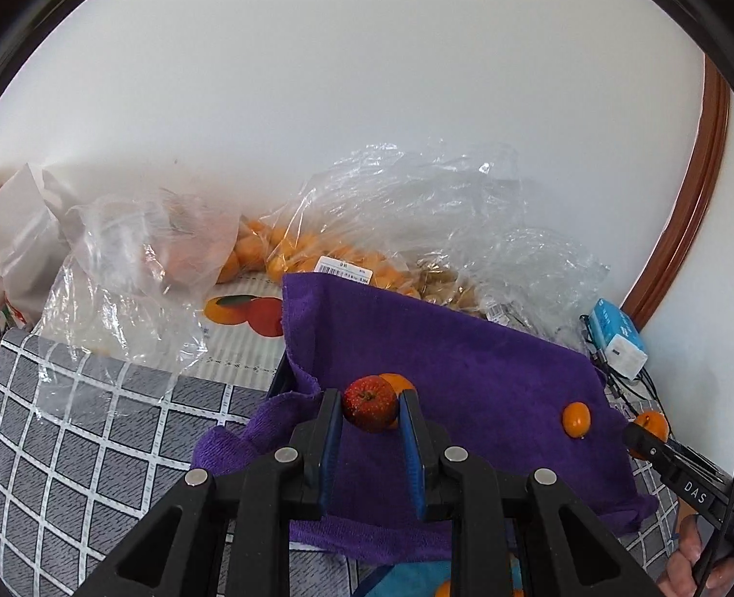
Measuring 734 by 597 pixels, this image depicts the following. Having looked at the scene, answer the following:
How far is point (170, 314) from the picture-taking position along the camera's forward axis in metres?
0.19

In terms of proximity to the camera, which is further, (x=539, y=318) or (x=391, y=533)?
(x=539, y=318)

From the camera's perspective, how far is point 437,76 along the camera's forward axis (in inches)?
10.75

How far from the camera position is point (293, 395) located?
0.16 metres

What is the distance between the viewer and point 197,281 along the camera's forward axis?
0.674 feet

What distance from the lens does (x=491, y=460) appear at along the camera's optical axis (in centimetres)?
18.9

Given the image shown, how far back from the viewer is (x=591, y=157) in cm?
31.9

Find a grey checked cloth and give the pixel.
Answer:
(83, 421)

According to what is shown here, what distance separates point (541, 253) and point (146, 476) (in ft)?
1.44

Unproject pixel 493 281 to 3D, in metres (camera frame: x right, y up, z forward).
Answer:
(0.148, 0.022, 0.327)

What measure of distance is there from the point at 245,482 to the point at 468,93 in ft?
1.32

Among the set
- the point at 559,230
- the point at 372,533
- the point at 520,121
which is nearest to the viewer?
the point at 372,533

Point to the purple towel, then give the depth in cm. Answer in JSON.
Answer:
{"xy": [461, 354], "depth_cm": 27.5}

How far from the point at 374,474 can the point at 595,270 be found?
1.165ft

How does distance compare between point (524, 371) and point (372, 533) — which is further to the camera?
point (524, 371)

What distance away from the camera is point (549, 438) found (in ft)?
0.71

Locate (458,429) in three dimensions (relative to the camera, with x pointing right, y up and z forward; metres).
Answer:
(0.071, -0.100, 0.207)

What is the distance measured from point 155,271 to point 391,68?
31.9cm

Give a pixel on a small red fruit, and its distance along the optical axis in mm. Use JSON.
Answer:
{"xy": [369, 409], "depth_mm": 105}

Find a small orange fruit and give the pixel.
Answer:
(397, 382)

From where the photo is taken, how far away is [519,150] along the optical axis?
323 mm
